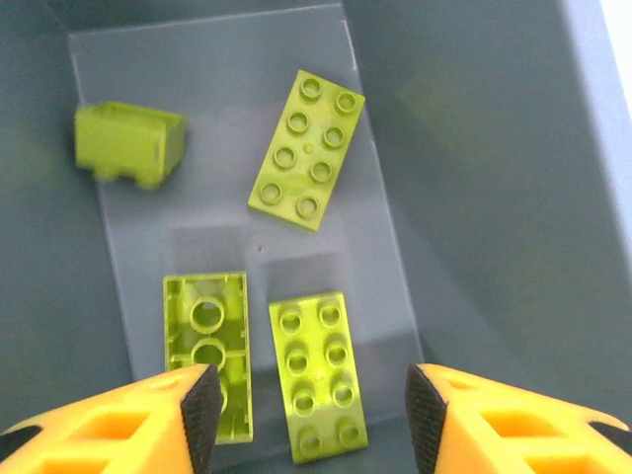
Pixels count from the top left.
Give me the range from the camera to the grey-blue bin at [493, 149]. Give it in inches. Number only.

4.2

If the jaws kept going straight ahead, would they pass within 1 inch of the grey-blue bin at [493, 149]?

no

